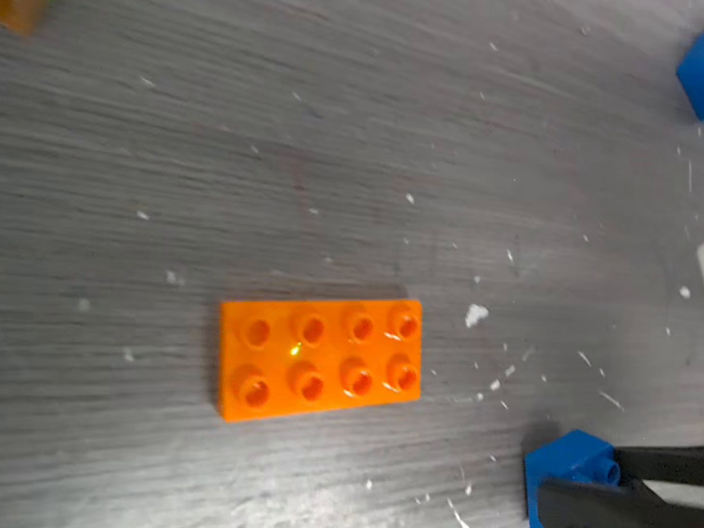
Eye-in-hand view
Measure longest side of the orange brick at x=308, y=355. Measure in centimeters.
6.4 cm
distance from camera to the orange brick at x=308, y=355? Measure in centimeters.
16.1 cm
